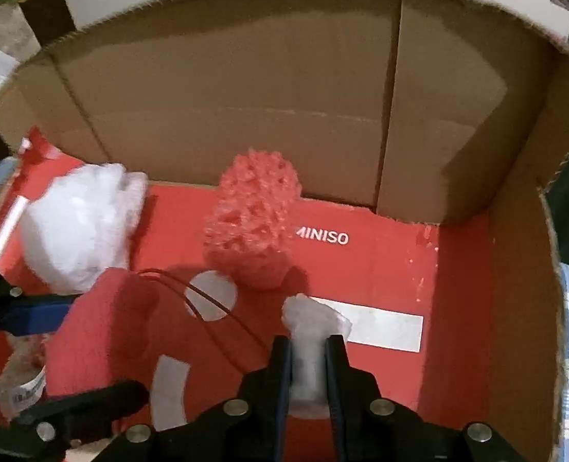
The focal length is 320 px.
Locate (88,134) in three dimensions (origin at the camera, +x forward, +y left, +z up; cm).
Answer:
(20.9, 15.5, 8.0)

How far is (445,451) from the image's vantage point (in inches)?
2.22

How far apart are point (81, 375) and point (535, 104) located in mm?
218

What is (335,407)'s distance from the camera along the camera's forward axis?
7.9 cm

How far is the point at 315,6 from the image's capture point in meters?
0.105

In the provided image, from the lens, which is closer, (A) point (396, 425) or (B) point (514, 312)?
(A) point (396, 425)

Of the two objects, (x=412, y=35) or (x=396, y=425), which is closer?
(x=396, y=425)

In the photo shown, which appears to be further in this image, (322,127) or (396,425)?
(322,127)

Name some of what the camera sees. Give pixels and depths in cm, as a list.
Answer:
- box (360, 91): 13.3 cm
- white wad (308, 343): 11.3 cm

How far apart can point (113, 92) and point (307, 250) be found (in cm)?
16.2

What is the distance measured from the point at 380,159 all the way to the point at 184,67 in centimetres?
11.6

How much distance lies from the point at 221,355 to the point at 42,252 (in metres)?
0.127

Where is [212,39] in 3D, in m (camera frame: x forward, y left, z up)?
(0.129, 0.035, 0.092)

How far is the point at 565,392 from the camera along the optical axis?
2.32 inches

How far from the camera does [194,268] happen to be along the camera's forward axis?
0.191 m

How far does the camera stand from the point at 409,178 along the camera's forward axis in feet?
0.532

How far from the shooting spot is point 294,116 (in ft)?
0.514

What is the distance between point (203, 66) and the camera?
0.144 meters
